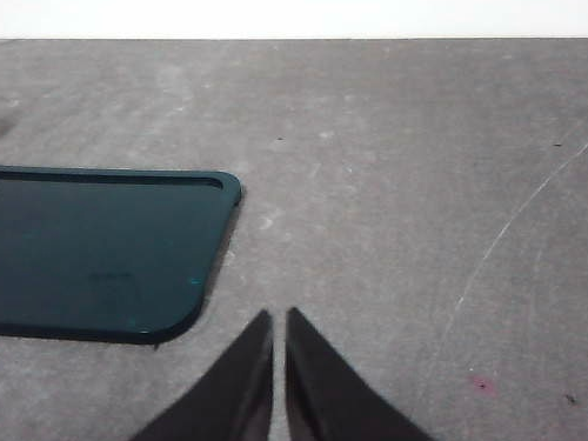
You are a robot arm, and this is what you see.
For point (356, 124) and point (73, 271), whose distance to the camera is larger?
point (356, 124)
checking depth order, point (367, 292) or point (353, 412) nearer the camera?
point (353, 412)
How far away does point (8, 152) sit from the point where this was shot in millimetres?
450
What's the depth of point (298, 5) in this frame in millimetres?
667
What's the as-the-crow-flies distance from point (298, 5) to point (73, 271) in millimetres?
485
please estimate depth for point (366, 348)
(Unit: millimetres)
268
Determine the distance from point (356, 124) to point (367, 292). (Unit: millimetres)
220
